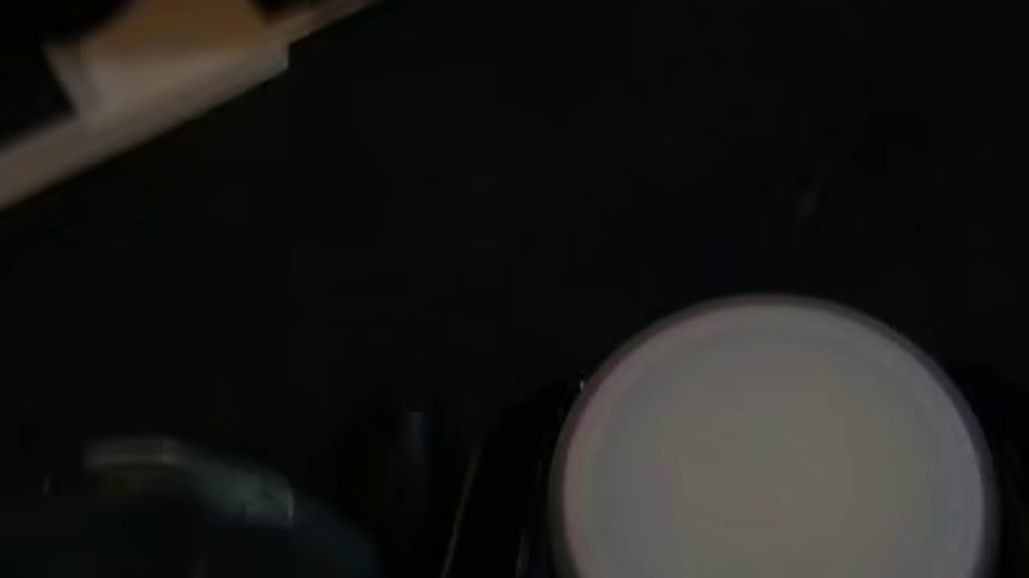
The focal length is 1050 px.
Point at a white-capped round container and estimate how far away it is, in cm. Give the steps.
Position in the image: (773, 491)
Edge pixels: (553, 545), (994, 545)
Size in the image = 994 - 553 = 441 px
Physical size ≈ 3.1 cm
Distance = focal length * physical size / size in the image = 1050 * 3.1 / 441 = 7.4 cm
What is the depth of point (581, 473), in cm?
7.6
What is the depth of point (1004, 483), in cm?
7.8
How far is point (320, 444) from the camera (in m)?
0.636
